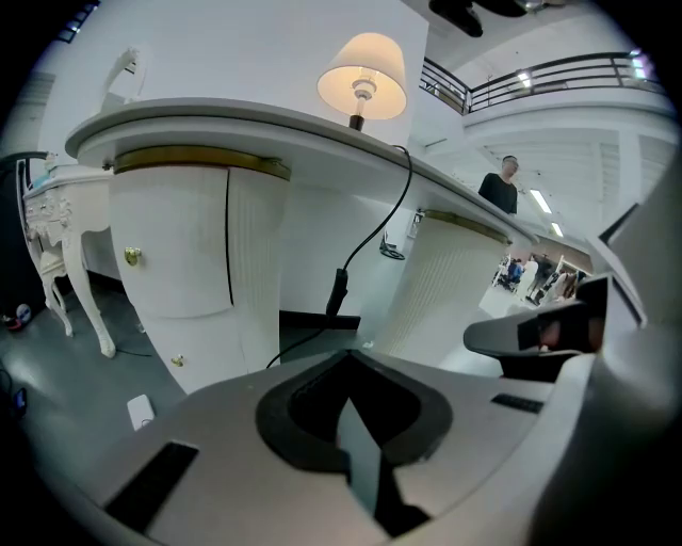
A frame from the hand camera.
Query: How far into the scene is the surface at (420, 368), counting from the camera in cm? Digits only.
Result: 7.1
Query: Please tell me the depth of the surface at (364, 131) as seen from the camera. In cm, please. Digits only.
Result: 54.6
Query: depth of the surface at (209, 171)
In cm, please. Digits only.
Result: 15.0
